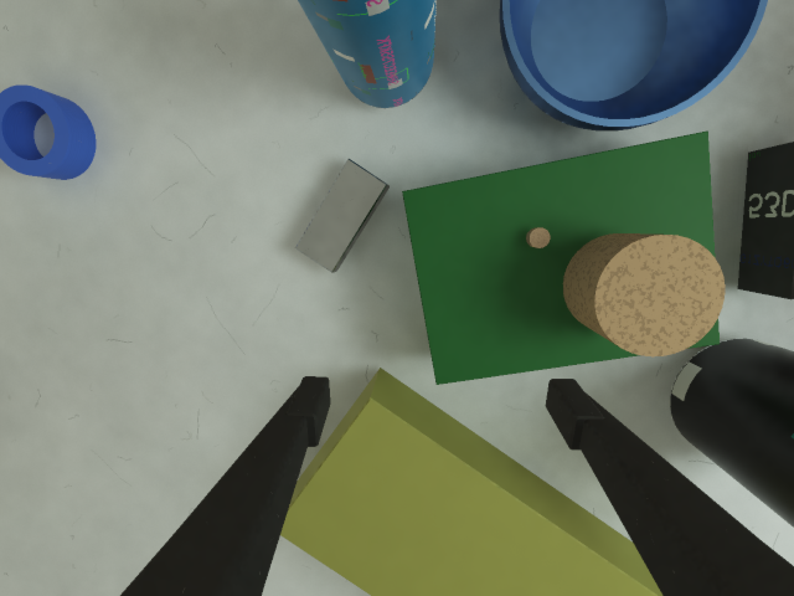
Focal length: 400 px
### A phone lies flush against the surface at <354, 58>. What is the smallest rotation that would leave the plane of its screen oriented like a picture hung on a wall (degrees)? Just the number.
0

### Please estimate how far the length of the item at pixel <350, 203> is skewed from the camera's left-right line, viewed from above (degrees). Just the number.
57

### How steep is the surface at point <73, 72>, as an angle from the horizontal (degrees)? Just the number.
0

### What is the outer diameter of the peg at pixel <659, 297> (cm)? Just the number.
5

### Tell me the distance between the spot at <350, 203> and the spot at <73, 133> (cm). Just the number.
17

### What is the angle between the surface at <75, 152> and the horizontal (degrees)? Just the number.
90

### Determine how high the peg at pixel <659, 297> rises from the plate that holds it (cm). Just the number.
4

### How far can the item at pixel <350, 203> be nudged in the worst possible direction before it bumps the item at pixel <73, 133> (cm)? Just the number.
14

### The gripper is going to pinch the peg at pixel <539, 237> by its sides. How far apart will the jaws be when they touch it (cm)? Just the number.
1

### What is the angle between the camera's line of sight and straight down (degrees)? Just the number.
11

